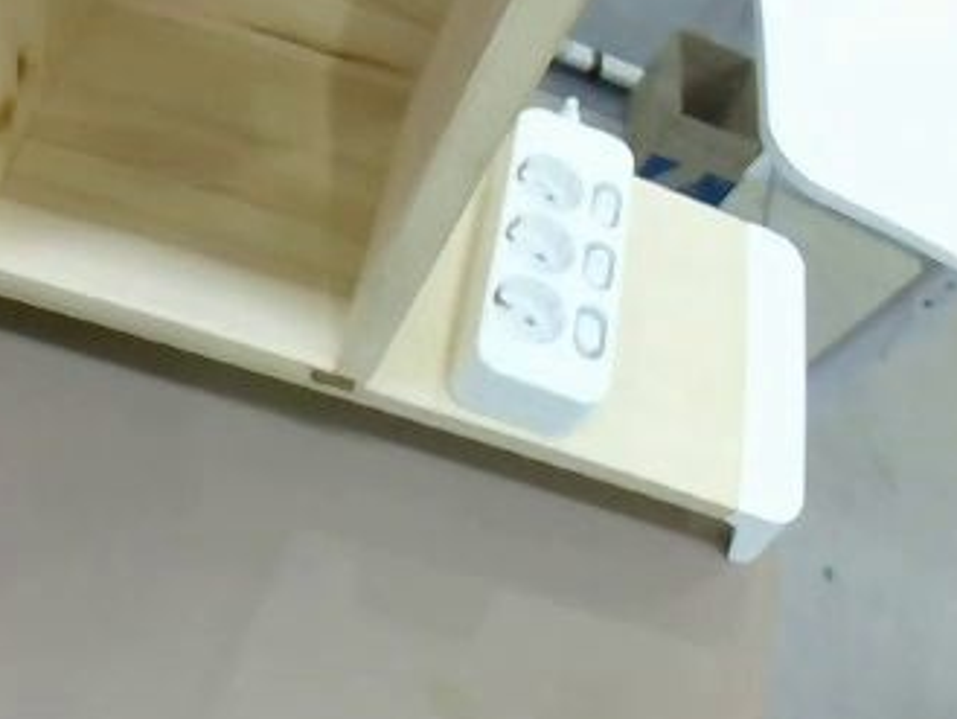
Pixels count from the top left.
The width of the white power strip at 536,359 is 7.2 cm.
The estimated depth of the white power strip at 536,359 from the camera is 48.5 cm.
